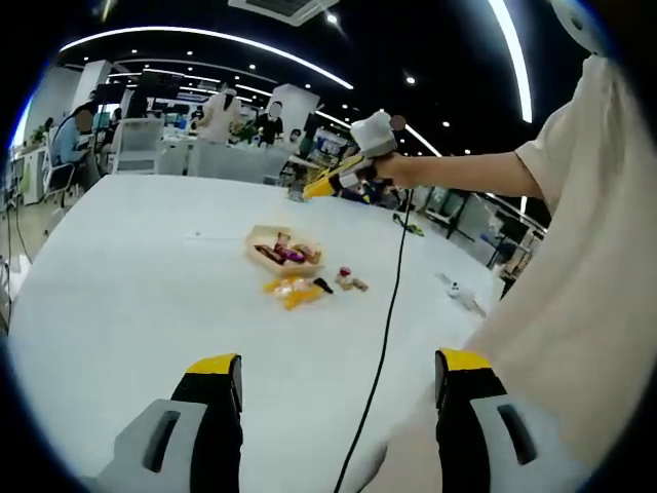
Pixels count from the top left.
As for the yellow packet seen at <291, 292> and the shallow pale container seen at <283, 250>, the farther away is the shallow pale container.
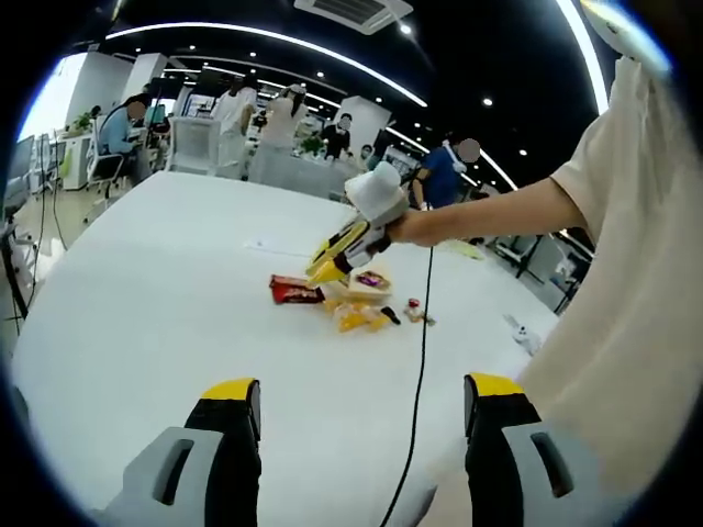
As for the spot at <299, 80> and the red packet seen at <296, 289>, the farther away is the spot at <299, 80>.
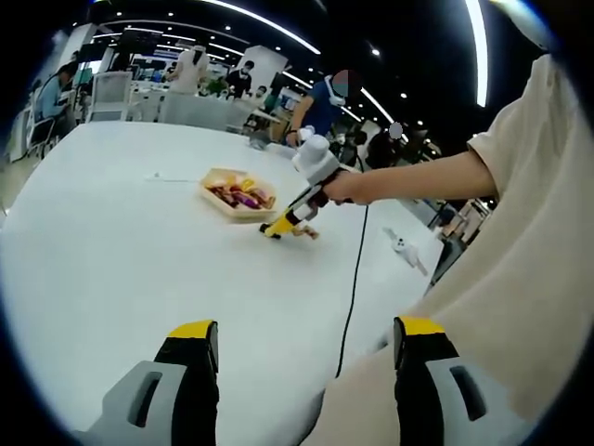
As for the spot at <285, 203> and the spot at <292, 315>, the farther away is the spot at <285, 203>.
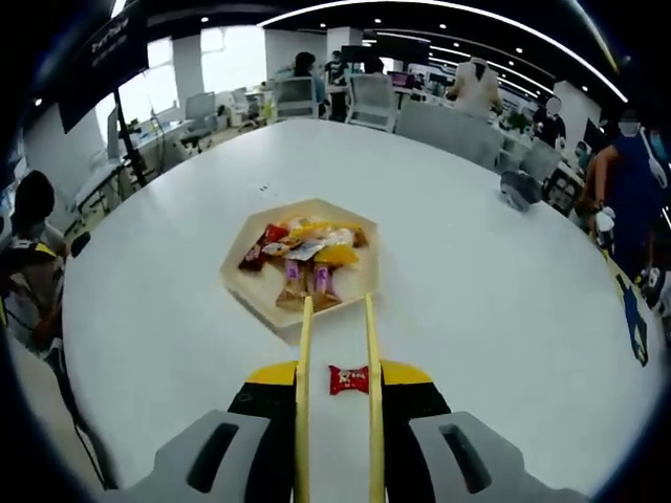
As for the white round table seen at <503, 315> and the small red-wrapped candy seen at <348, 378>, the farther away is the white round table.
